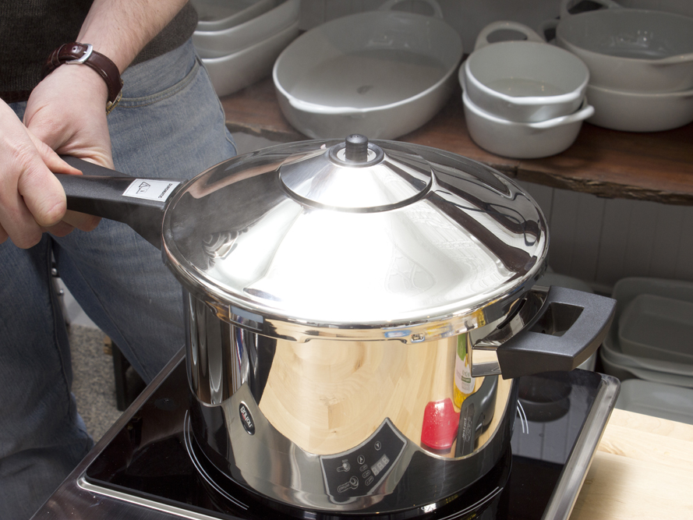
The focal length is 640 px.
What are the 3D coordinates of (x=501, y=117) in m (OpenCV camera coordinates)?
(0.26, -0.24, 1.08)

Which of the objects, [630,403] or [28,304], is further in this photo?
[630,403]

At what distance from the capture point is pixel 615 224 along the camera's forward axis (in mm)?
1603

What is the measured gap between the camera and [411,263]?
39 centimetres

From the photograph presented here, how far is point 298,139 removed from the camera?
1.19 meters

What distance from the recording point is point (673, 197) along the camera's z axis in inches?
40.2

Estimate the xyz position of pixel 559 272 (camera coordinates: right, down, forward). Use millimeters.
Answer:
(578, 34, 1742)

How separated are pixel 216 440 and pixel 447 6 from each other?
1.25m

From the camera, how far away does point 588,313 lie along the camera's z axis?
1.43 feet

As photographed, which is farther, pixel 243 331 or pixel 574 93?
pixel 574 93

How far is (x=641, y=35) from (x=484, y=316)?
3.76 feet

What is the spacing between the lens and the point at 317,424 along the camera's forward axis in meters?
0.41

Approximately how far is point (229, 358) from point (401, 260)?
135 millimetres

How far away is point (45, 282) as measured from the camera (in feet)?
2.64

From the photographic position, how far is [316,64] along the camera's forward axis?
4.54 ft

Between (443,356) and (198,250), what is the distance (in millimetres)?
172

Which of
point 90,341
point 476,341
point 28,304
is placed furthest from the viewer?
point 90,341

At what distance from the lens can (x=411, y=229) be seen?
411 mm

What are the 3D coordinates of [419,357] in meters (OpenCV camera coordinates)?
(0.04, 0.06, 0.39)

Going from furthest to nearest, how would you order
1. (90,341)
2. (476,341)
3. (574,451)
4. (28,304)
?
(90,341) → (28,304) → (574,451) → (476,341)

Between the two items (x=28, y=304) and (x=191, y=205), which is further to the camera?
(x=28, y=304)

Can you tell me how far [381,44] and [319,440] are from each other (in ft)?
3.81

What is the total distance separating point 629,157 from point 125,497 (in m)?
0.98
